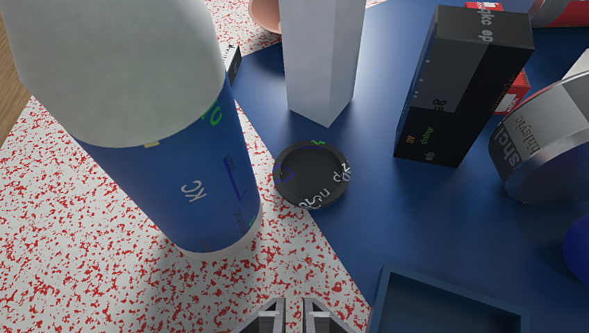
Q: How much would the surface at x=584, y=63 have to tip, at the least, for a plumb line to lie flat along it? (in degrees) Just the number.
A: 90
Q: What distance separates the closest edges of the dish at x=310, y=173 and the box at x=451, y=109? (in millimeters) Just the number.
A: 33
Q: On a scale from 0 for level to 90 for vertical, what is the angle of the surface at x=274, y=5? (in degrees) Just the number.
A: 43
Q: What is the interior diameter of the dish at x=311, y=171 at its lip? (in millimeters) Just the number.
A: 41
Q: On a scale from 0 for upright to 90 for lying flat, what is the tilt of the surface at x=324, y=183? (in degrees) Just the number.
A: 90
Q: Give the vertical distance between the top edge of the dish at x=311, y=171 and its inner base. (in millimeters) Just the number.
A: 7
